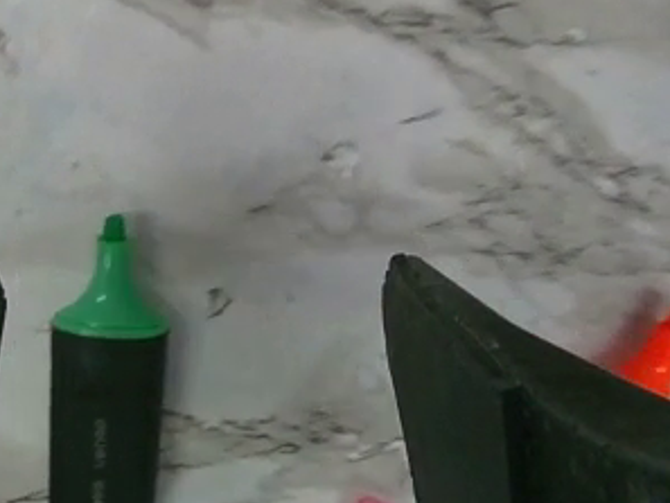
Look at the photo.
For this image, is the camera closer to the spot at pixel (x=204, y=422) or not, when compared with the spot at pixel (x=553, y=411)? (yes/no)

no

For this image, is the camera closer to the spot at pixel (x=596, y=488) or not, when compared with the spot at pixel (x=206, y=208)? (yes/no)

yes

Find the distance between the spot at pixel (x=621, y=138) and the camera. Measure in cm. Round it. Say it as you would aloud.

twenty-one centimetres

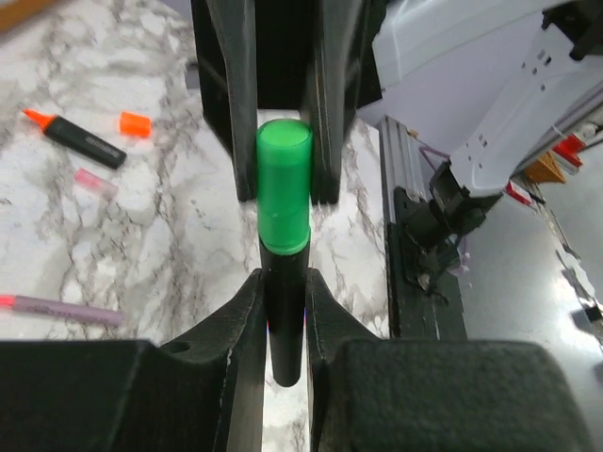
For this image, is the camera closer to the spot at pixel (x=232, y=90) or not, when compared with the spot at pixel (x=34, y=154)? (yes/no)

yes

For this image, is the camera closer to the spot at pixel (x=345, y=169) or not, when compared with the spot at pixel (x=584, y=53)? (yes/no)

no

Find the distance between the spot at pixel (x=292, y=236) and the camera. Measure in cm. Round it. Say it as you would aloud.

eleven centimetres

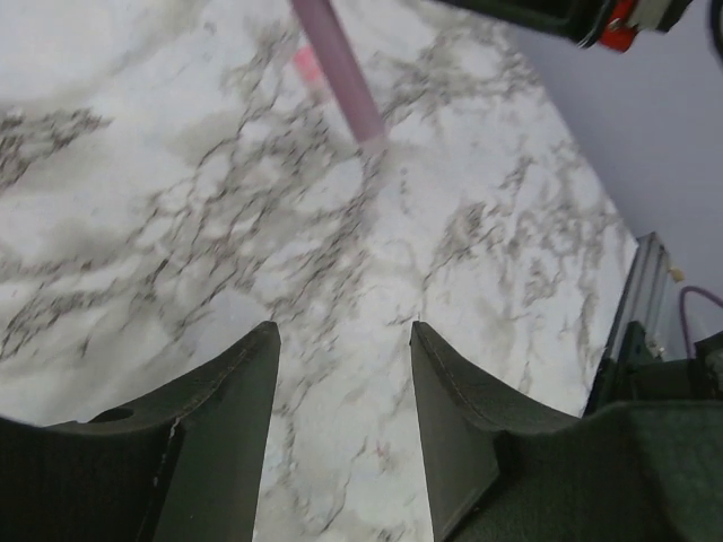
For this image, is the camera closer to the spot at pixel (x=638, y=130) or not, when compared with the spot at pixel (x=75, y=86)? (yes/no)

no

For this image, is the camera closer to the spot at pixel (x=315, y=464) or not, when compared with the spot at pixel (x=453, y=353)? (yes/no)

no

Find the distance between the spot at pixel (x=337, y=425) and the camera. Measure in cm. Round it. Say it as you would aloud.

twenty-five centimetres

